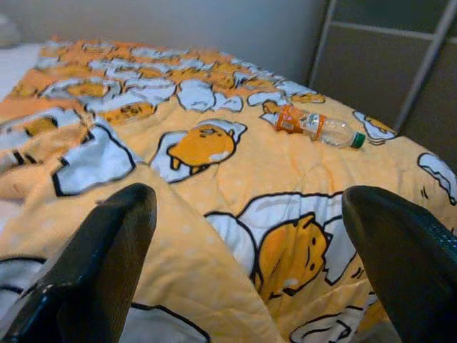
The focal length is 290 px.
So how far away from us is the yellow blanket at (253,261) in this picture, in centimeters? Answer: 39.0 cm
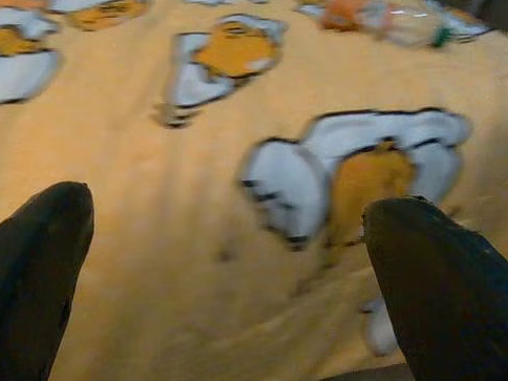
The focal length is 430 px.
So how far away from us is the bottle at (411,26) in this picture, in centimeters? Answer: 61.2 cm
